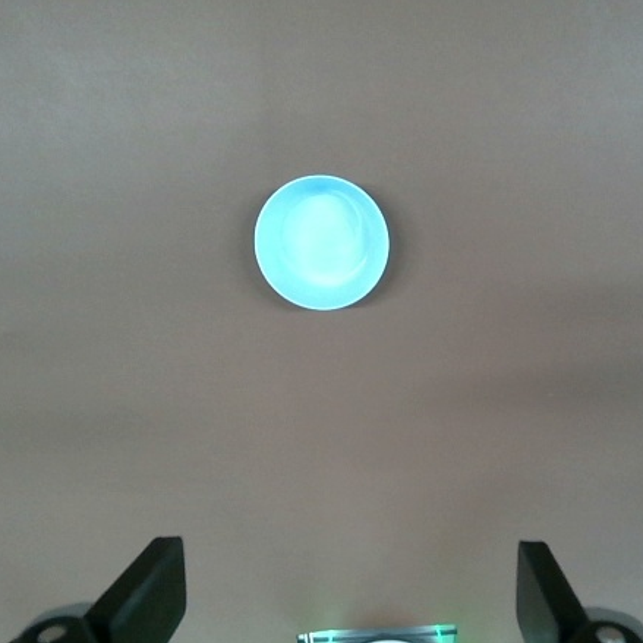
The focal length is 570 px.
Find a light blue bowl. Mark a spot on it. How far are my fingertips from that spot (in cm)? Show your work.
Where the fingertips would meet: pixel (356, 554), depth ≈ 16.4 cm
Light blue bowl: pixel (322, 236), depth ≈ 54.4 cm
Forward = object depth - fingertip depth = 54.4 - 16.4 = 38.0 cm
Right of the fingertips ≈ -5.7 cm
Down from the fingertips ≈ -16.7 cm
Straight-line distance = √(forward² + right² + down²) = √(38.0² + (-5.7)² + (-16.7)²) = 41.9 cm
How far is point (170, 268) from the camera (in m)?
0.55
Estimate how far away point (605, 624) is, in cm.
10.8
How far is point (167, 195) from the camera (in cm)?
52.8
